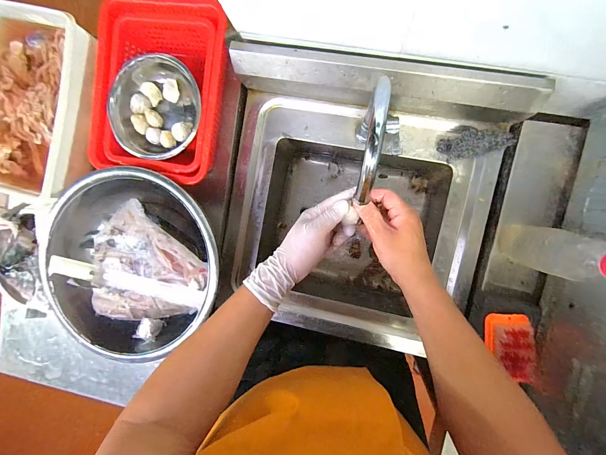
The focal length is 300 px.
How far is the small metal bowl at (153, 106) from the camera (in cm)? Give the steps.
Endpoints: (153, 53), (153, 160)
Physical span ≈ 19.9 cm
Span in pixels = 160 − 53 = 107 px
Distance = focal length × physical span ÷ span in pixels = 300 × 19.9 ÷ 107 = 55.8 cm
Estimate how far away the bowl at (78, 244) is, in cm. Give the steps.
Endpoints: (128, 166), (128, 362)
Physical span ≈ 38.6 cm
Span in pixels = 362 − 166 = 196 px
Distance = focal length × physical span ÷ span in pixels = 300 × 38.6 ÷ 196 = 59.1 cm
